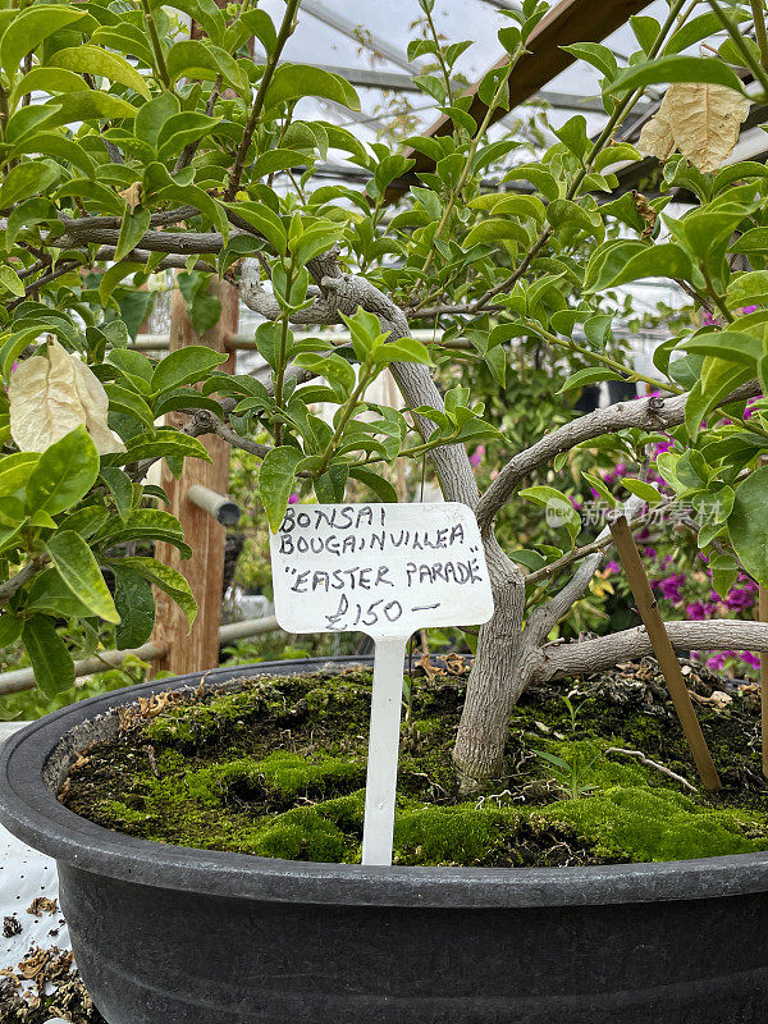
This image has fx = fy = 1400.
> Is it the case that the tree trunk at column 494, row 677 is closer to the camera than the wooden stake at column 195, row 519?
Yep
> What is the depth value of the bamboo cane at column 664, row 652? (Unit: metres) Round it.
About 0.88 metres
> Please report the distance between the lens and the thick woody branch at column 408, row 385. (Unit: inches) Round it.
About 35 inches
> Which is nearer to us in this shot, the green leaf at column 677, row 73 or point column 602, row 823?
The green leaf at column 677, row 73
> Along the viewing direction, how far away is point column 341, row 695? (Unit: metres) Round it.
About 1.01 metres
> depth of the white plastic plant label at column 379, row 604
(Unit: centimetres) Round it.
About 74 centimetres
